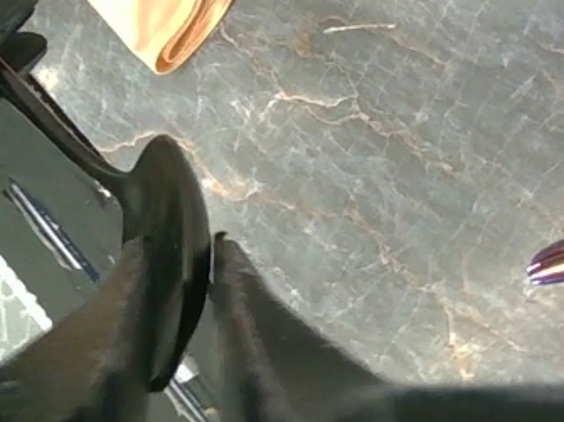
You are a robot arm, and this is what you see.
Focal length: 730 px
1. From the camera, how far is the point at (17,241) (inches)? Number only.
18.2
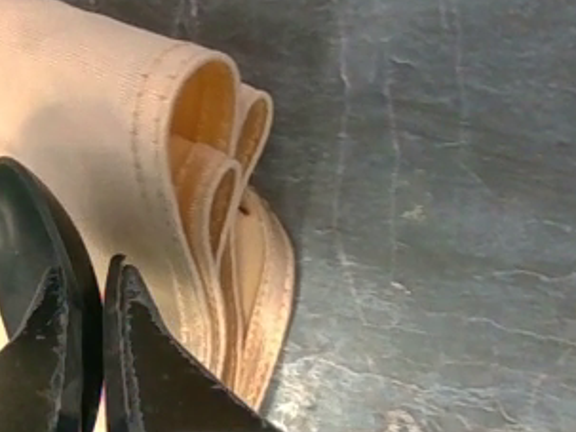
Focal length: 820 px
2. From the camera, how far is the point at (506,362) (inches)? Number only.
6.1
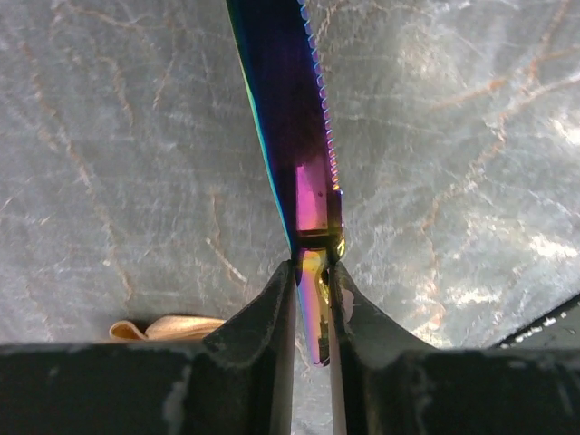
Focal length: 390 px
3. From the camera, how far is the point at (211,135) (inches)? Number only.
5.2
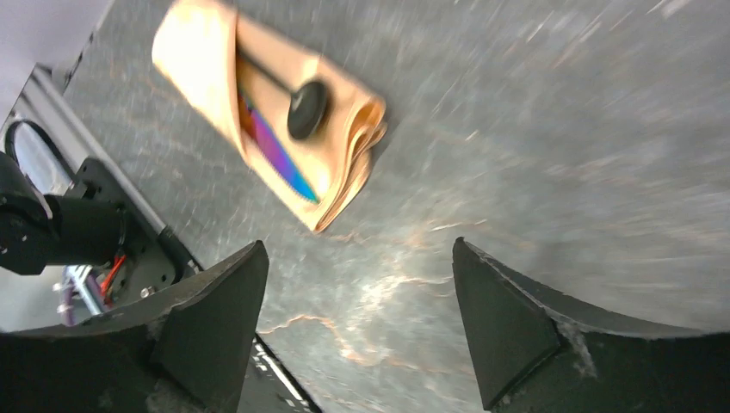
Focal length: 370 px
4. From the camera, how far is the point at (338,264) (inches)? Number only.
10.6
